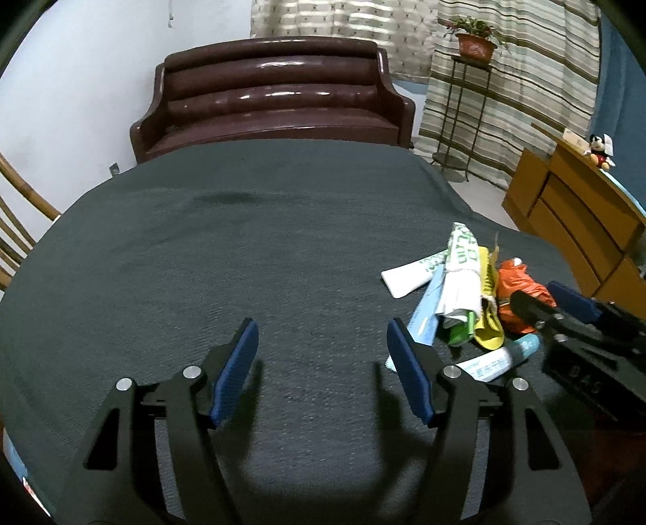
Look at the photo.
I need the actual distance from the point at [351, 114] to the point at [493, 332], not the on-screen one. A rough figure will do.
1.8 m
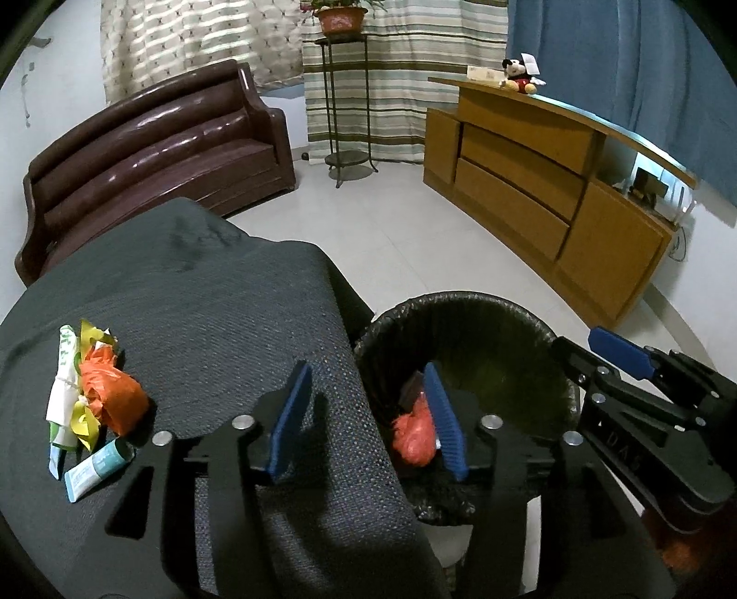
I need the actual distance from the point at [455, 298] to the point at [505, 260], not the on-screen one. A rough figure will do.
0.9 m
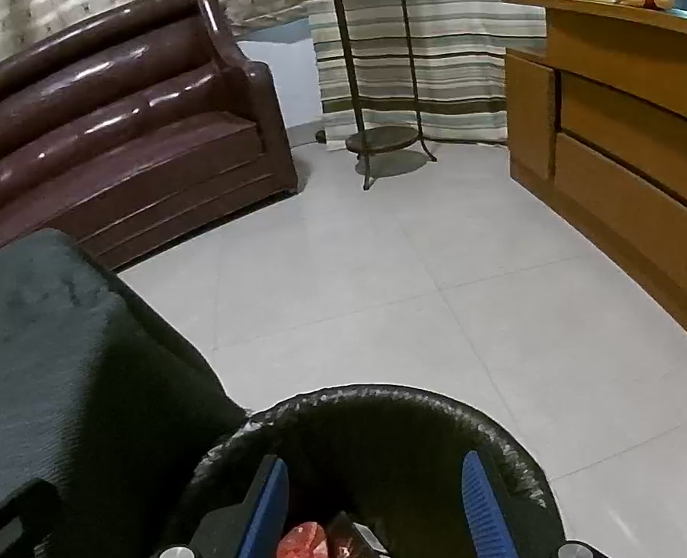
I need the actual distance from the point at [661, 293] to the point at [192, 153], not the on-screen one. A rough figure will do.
1.5 m
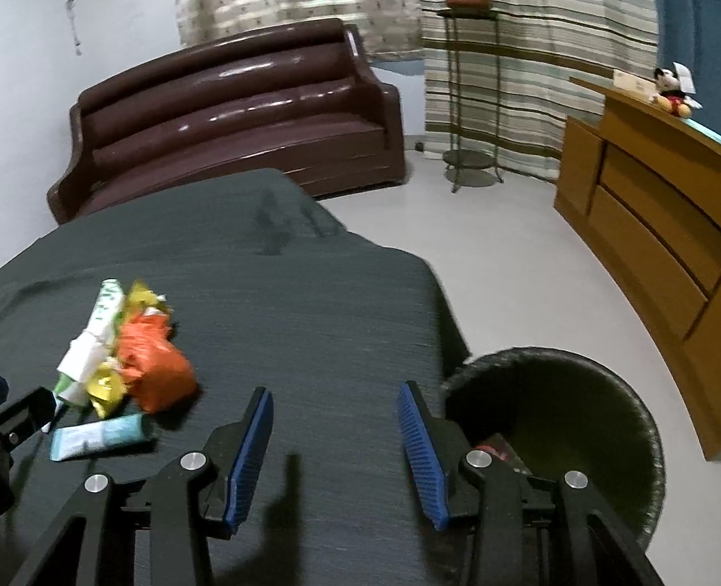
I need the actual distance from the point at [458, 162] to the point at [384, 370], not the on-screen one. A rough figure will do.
1.7 m
